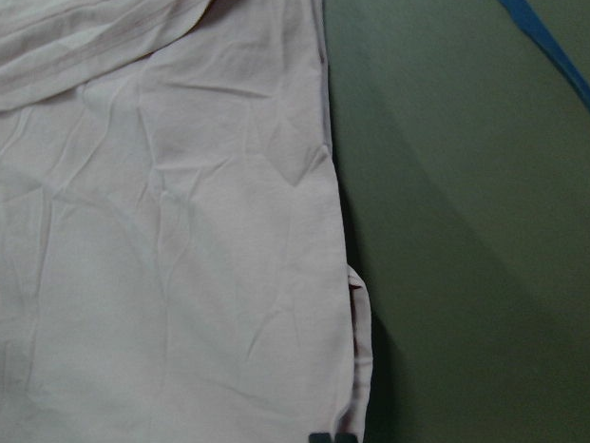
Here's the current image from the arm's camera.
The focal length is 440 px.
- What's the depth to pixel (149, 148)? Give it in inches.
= 10.7
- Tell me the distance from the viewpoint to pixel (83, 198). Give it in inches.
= 11.2
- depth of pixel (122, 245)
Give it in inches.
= 10.9
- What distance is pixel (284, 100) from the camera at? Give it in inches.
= 9.8
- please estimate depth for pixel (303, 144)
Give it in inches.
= 9.6
